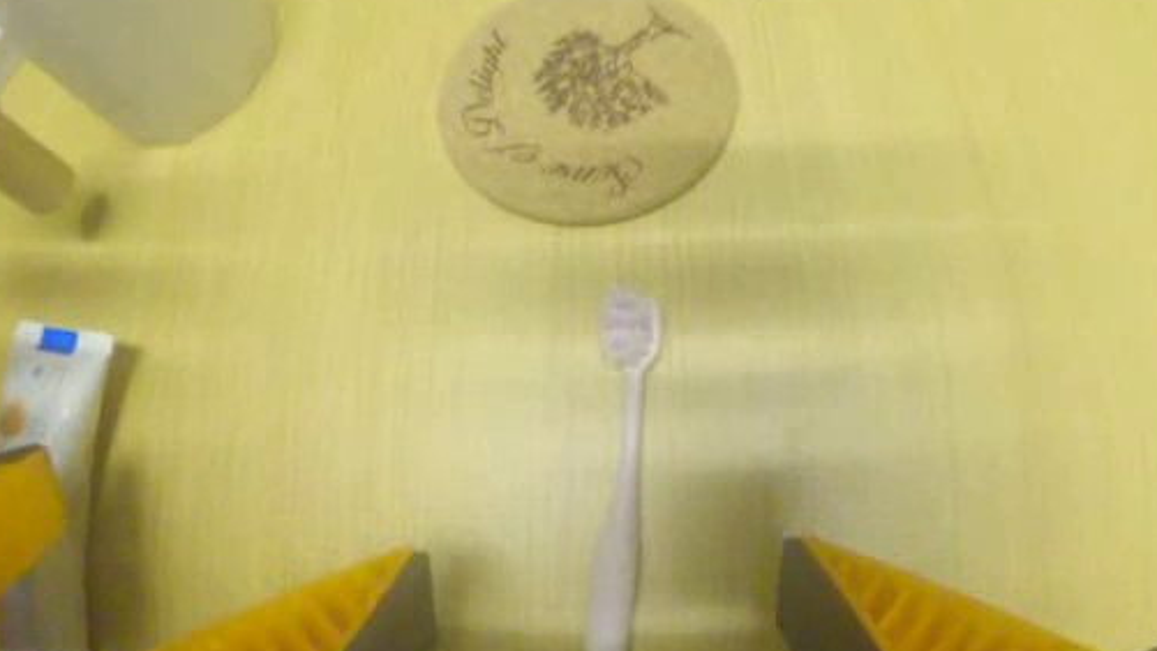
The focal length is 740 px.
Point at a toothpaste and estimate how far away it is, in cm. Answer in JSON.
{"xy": [58, 358], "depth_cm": 19.8}
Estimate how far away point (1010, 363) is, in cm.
18.8
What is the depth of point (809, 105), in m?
0.227
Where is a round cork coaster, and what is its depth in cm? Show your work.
Position in the image: (592, 93)
Opposite edges: (439, 102), (735, 102)
Size in pixels = 735 - 439 = 296 px
Real size ≈ 9.6 cm
Distance = focal length × real size / size in pixels = 740 × 9.6 / 296 = 24.0 cm
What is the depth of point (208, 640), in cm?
9.6
